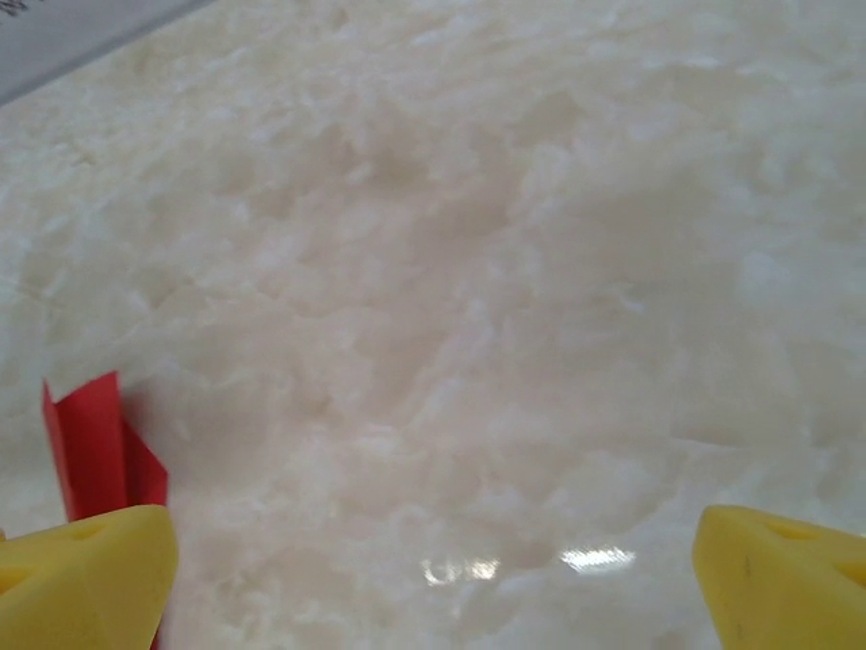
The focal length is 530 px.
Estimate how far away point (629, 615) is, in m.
0.181
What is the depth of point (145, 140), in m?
0.369
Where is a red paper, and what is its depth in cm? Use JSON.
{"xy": [110, 473], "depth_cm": 27.5}
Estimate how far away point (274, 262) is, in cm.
29.0
